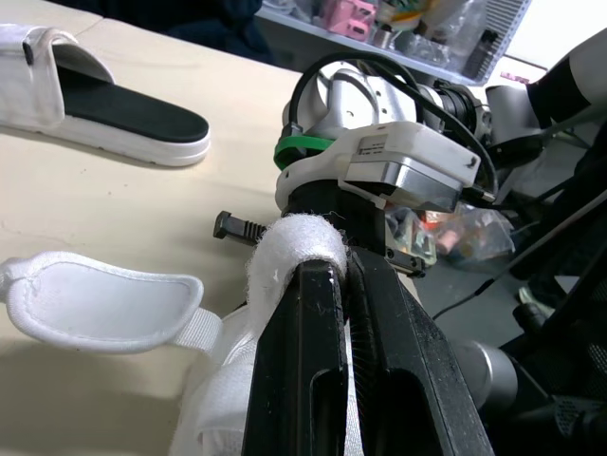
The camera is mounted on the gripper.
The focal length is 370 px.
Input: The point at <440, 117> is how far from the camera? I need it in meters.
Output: Approximately 0.243 m.
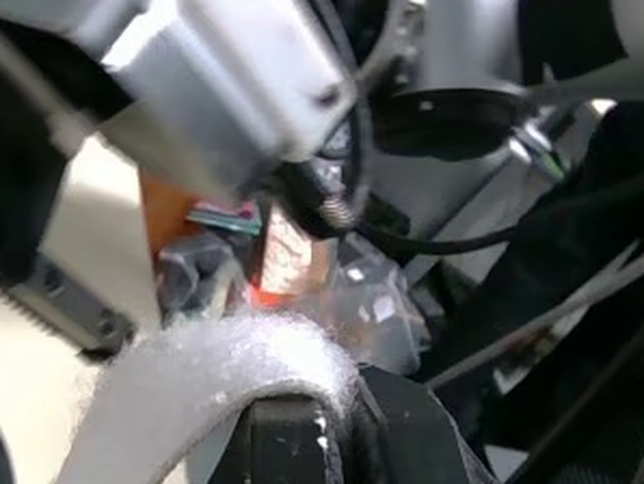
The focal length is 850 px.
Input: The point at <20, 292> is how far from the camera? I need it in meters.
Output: Approximately 0.155 m.
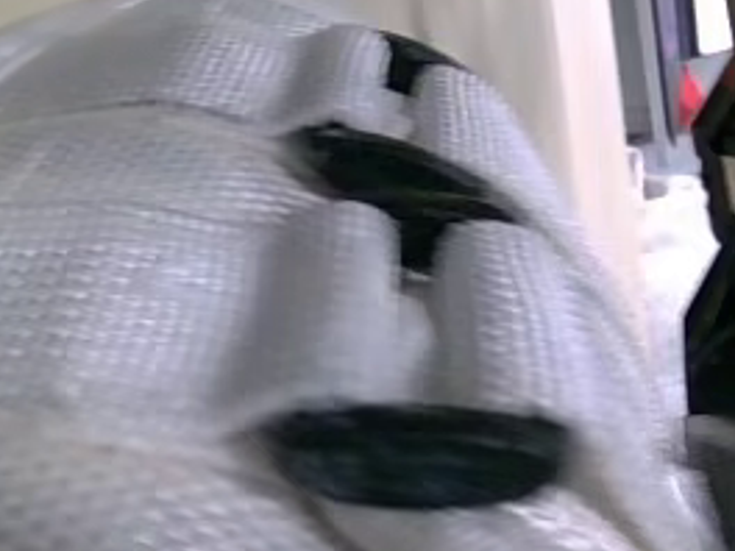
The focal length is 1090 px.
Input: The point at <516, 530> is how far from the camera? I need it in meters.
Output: Approximately 0.060 m.
